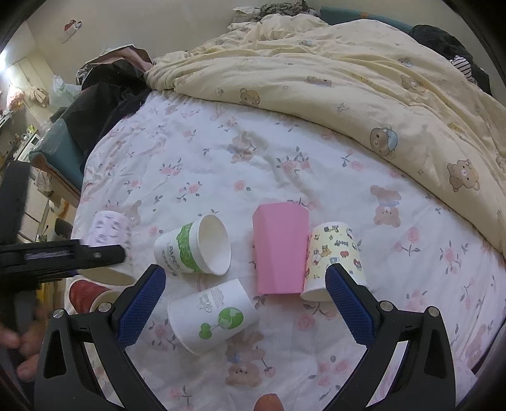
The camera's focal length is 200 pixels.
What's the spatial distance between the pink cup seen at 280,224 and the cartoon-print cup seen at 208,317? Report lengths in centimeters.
11.8

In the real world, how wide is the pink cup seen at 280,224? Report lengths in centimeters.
5.6

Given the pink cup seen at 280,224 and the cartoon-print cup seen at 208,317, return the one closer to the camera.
cartoon-print cup

